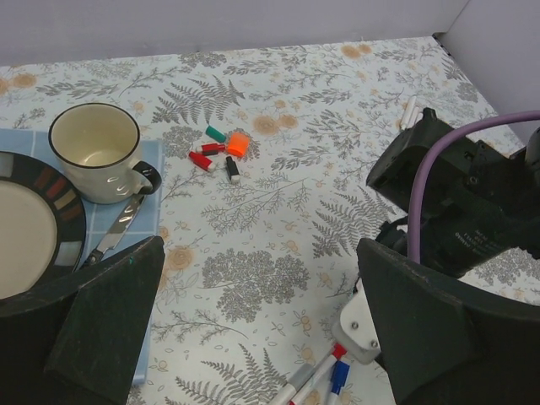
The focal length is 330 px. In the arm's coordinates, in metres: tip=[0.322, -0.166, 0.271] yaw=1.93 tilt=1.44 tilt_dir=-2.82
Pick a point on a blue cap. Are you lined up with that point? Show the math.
Blue cap: pixel (340, 373)
Where the gripper would land, going straight down: (209, 340)
Gap right in the picture ≈ 0.143 m
Gap up in the picture ≈ -0.030 m
Picture right, in the arm's axes = (cos(yaw), sin(yaw)) = (cos(1.93), sin(1.93)) = (-0.352, 0.936)
Picture up, in the arm's axes = (-sin(yaw), cos(yaw)) = (-0.936, -0.352)
Move = gap right * picture right + gap up * picture up = 0.143 * (-0.352, 0.936) + (-0.030) * (-0.936, -0.352) = (-0.022, 0.144) m
New position = tip + move = (0.322, -0.166) + (-0.022, 0.144) = (0.300, -0.022) m
Length of the move = sqrt((-0.022)^2 + 0.144^2) = 0.146 m
Lined up (within 0.02 m)? 0.146 >= 0.02, so no
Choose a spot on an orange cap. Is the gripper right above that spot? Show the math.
Orange cap: pixel (239, 143)
Where the gripper would land, going straight down: (209, 340)
Gap right in the picture ≈ 0.018 m
Gap up in the picture ≈ 0.265 m
Picture right, in the arm's axes = (cos(yaw), sin(yaw)) = (cos(1.93), sin(1.93)) = (-0.352, 0.936)
Picture up, in the arm's axes = (-sin(yaw), cos(yaw)) = (-0.936, -0.352)
Move = gap right * picture right + gap up * picture up = 0.018 * (-0.352, 0.936) + 0.265 * (-0.936, -0.352) = (-0.254, -0.076) m
New position = tip + move = (0.322, -0.166) + (-0.254, -0.076) = (0.068, -0.242) m
Length of the move = sqrt((-0.254)^2 + (-0.076)^2) = 0.265 m
Lined up (within 0.02 m)? 0.265 >= 0.02, so no
